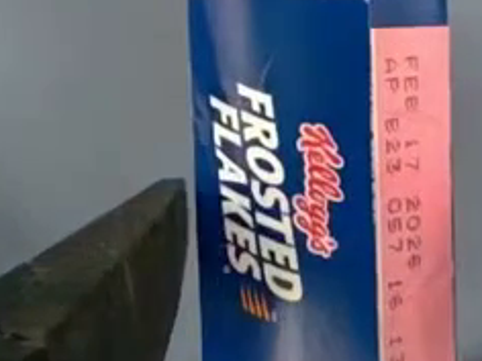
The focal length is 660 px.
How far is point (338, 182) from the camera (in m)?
0.094
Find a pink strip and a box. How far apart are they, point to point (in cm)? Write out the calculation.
Pink strip: pixel (413, 52), depth ≈ 9.3 cm
Box: pixel (317, 23), depth ≈ 9.2 cm
Difference across the image ≈ 1.4 cm
Depth difference = 9.3 - 9.2 = 0.1 cm
Distance = √(difference across the image² + depth difference²) = √(1.4² + 0.1²) = 1.4 cm
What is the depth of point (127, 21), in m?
0.224
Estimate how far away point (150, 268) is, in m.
0.086
